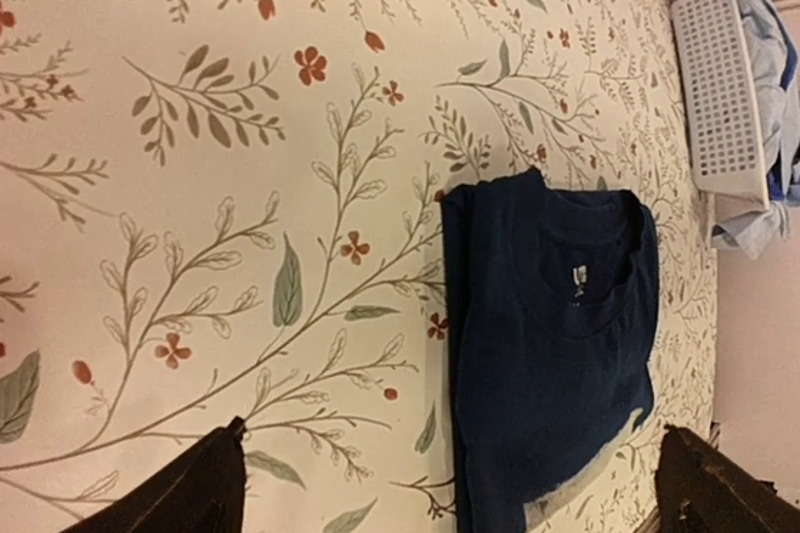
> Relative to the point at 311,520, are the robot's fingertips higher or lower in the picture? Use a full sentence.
The robot's fingertips are higher in the picture.
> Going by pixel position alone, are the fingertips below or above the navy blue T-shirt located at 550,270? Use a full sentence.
The fingertips appear below the navy blue T-shirt located at 550,270 in the shot.
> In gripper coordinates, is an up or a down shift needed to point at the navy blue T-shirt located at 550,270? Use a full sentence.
In the gripper's frame, pointing straight at the navy blue T-shirt located at 550,270 requires the gripper to move down.
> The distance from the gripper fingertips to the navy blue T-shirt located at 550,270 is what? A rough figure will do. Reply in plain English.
Straight-line range from the fingertips to the navy blue T-shirt located at 550,270: 19 centimetres.
